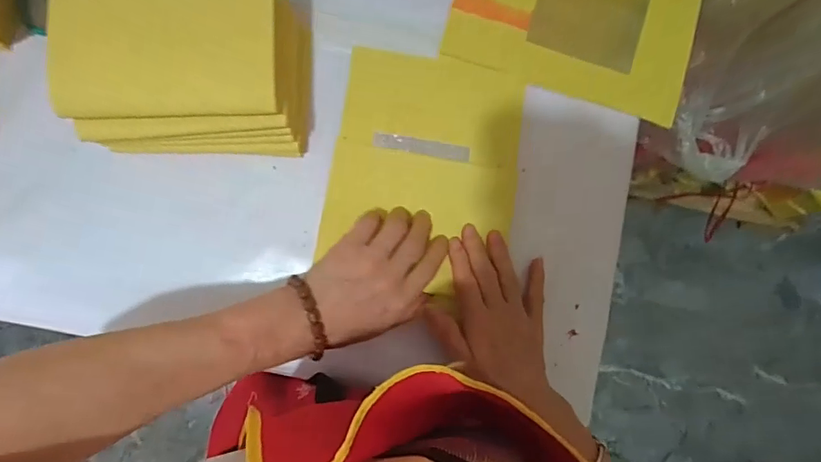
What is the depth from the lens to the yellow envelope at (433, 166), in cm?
40.7
